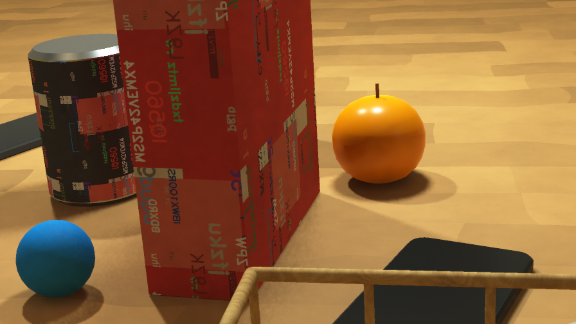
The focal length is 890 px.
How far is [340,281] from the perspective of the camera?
33.7 cm

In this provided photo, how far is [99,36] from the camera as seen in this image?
643mm

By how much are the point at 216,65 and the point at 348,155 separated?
198mm

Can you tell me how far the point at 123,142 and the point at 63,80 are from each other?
60 mm

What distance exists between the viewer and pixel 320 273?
33.8 cm

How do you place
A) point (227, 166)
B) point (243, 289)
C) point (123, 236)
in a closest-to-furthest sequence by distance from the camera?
point (243, 289)
point (227, 166)
point (123, 236)

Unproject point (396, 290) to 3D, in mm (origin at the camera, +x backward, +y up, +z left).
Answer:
(-465, -67, -57)

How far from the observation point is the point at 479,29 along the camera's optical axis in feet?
3.748

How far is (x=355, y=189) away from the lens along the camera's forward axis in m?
0.629

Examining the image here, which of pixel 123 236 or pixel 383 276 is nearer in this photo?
pixel 383 276

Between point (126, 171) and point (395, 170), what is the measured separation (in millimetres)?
187

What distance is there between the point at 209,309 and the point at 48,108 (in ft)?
0.701

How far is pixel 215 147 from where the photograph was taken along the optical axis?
1.488 ft

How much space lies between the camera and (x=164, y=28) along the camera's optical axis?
43.9 cm

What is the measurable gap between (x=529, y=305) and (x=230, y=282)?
0.513ft

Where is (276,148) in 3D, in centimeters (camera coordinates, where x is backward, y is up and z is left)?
(-51.7, 0.8, 0.7)

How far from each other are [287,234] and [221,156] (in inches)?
4.27

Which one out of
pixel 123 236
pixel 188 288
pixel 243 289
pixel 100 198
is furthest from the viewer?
pixel 100 198

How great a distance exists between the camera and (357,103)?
2.047ft

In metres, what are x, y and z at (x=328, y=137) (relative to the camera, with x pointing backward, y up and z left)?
(-0.750, 0.021, -0.034)

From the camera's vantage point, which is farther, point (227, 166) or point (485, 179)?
point (485, 179)

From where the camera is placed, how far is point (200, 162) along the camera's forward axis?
45.9cm
